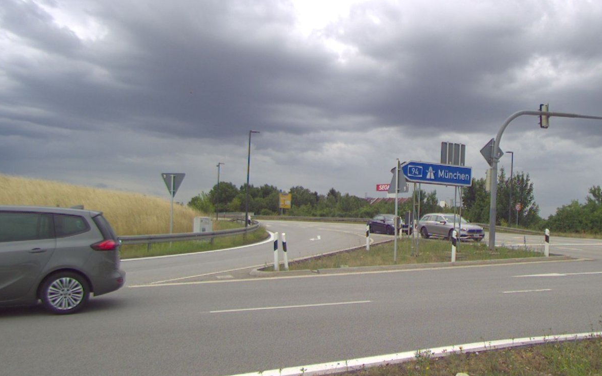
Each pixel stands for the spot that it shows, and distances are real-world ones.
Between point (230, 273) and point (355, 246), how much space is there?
8.63m

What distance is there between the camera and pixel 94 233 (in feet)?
27.4

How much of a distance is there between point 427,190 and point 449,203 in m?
8.35

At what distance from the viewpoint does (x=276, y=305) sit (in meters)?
8.30

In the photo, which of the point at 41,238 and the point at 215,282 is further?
the point at 215,282

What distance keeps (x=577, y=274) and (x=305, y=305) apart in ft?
25.9

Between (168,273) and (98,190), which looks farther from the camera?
(98,190)

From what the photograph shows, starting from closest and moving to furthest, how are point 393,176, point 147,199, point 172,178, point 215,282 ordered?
point 215,282 → point 393,176 → point 172,178 → point 147,199

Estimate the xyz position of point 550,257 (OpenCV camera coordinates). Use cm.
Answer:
(849, 225, 1604)

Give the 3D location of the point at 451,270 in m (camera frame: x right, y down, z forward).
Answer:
(4.05, 2.13, 12.95)

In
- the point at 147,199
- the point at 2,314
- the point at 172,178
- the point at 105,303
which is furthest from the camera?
the point at 147,199

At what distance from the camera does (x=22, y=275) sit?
7857mm

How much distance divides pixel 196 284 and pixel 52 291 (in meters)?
3.34

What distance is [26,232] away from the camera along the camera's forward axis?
7.97 meters

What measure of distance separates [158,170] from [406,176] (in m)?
10.9

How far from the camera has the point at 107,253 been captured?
27.1 ft

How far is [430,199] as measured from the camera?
6548 cm

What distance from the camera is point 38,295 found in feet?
26.0

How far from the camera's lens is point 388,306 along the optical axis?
7960mm

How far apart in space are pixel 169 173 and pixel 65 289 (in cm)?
1481

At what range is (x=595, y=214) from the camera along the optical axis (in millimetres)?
41526

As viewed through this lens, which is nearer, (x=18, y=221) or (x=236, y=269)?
(x=18, y=221)

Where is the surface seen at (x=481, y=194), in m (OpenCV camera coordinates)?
(20.49, 0.62, 54.72)
